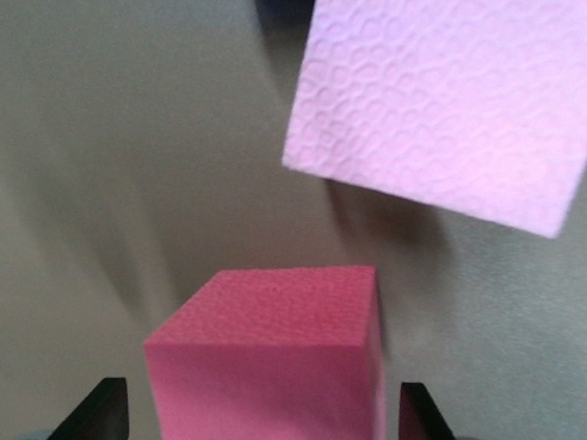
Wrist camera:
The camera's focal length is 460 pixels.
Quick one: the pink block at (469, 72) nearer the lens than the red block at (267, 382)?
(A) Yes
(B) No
A
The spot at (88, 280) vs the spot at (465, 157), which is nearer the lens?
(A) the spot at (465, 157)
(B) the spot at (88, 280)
A
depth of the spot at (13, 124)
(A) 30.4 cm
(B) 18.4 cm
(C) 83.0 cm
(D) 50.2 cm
B
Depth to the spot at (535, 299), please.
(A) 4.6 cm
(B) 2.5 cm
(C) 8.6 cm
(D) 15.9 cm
D
